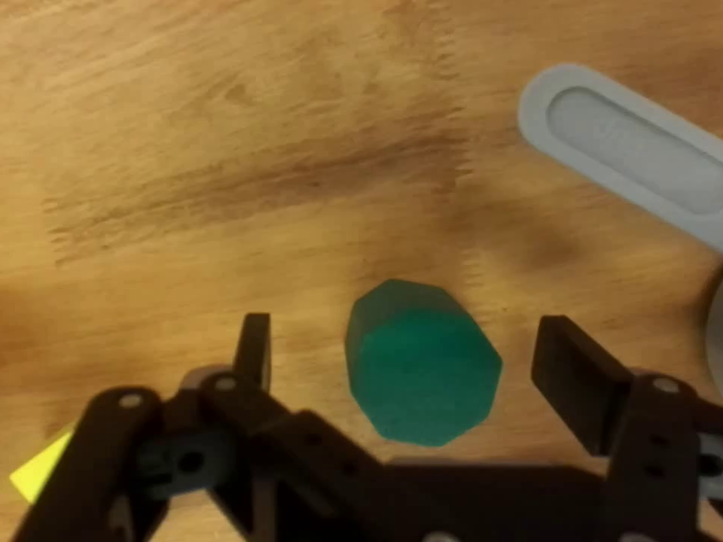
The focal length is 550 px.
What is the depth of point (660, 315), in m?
0.175
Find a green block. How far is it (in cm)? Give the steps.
Position in the image: (427, 376)
Edges: (358, 404), (475, 322)
Span in pixels = √((475 - 358)² + (404 - 322)²) = 143 px
Actual span ≈ 3.7 cm
Distance = focal length × actual span / span in pixels = 550 × 3.7 / 143 = 14.2 cm
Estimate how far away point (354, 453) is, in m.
0.089
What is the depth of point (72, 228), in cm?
17.9
